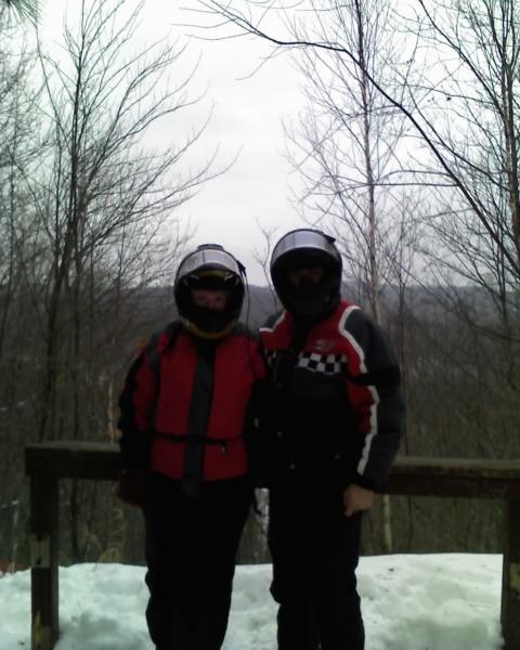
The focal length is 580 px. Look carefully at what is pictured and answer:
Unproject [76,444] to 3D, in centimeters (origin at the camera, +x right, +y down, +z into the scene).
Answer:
(-84, 55, 266)

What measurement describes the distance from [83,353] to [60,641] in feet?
15.5

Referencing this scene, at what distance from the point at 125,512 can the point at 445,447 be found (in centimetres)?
790

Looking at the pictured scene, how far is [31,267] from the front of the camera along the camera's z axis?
7.07 meters

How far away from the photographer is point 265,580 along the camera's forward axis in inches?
120

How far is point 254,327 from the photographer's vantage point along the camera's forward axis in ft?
7.88

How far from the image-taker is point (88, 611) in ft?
9.07

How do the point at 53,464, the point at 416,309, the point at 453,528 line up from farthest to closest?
the point at 453,528, the point at 416,309, the point at 53,464

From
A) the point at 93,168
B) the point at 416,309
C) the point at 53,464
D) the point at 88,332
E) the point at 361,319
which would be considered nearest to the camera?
the point at 361,319

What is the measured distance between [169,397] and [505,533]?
154cm

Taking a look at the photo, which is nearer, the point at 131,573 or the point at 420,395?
the point at 131,573

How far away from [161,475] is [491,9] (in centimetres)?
311

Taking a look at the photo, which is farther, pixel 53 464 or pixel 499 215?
pixel 499 215

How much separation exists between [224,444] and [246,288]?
0.66 m

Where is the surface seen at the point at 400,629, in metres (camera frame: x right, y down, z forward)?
(0.64, 1.38, 2.63)

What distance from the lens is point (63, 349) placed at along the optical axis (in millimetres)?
6664

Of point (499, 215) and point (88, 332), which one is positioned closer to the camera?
point (499, 215)

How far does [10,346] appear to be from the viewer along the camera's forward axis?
28.9ft

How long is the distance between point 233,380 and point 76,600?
1.60 metres

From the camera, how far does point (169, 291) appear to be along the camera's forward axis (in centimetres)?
828

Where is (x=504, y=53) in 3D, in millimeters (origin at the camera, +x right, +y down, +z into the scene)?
(1384, -1537, 3289)

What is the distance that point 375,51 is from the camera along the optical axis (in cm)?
390

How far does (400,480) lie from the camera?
2.38m
